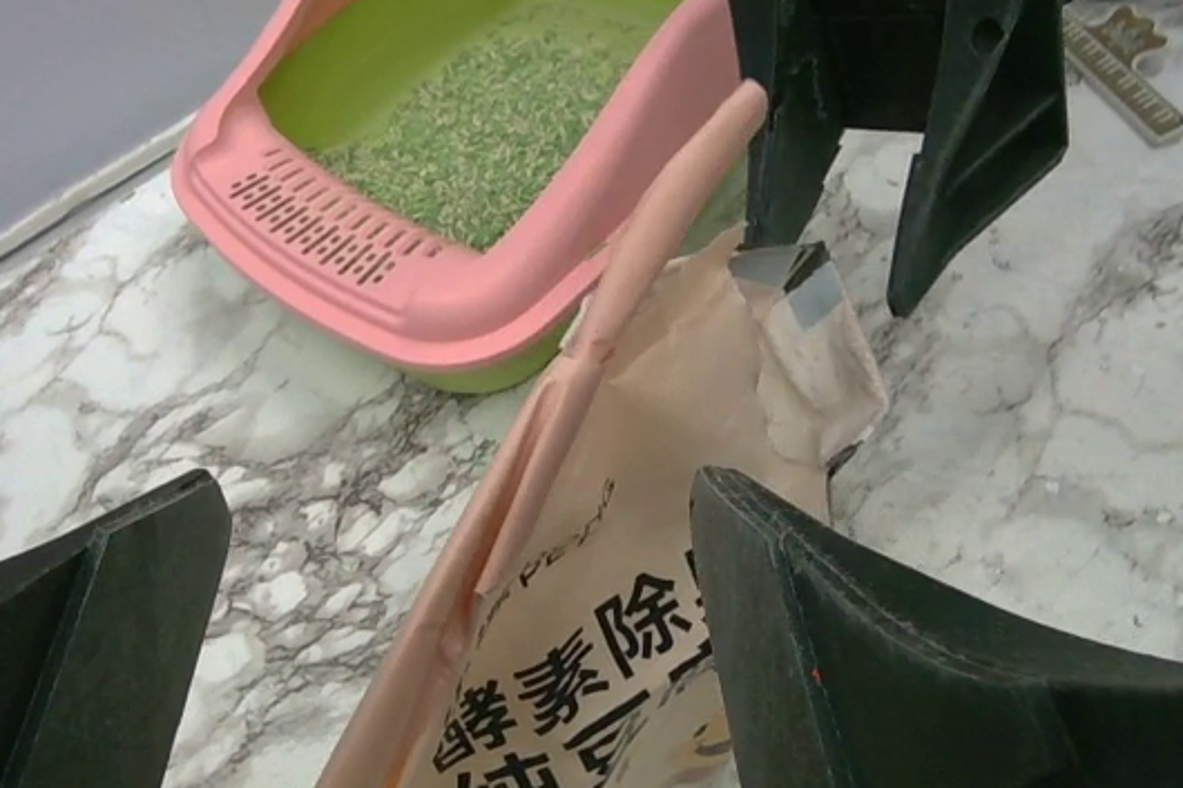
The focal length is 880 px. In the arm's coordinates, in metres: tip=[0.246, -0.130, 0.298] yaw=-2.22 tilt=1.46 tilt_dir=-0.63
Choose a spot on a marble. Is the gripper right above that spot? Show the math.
Marble: pixel (1034, 458)
Going straight down, the gripper lands at: (607, 770)
Error right in the picture: about 0.216 m
Error up in the picture: about 0.130 m
Picture right, in the arm's axes = (cos(yaw), sin(yaw)) = (cos(-2.22), sin(-2.22)) = (-0.605, -0.797)
Picture up, in the arm's axes = (-sin(yaw), cos(yaw)) = (0.797, -0.605)
Move = error right * picture right + error up * picture up = 0.216 * (-0.605, -0.797) + 0.130 * (0.797, -0.605) = (-0.027, -0.251) m
Target = tip + move = (0.246, -0.130) + (-0.027, -0.251) = (0.219, -0.381) m
Length of the move = sqrt((-0.027)^2 + (-0.251)^2) = 0.252 m
Lined up (within 0.02 m)? 0.252 >= 0.02, so no
